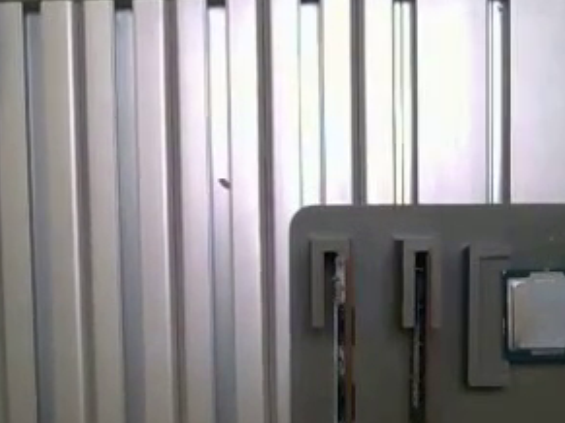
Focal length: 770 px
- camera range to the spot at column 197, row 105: 33.5 centimeters
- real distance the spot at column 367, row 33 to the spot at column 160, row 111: 9.4 centimeters
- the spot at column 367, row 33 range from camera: 33.5 centimeters
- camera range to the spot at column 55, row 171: 33.4 centimeters
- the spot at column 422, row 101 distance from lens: 33.1 centimeters
